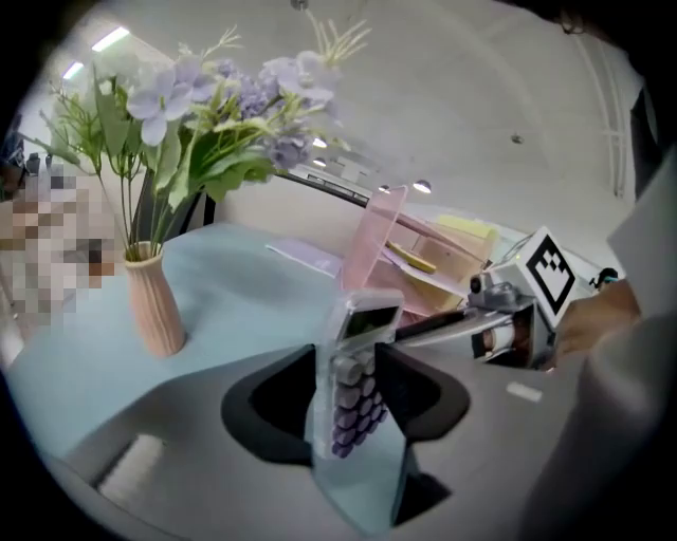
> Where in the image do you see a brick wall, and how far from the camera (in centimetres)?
not in this picture
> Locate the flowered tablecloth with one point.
flowered tablecloth not found
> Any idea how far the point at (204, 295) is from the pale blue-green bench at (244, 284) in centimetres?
around 8.7 centimetres
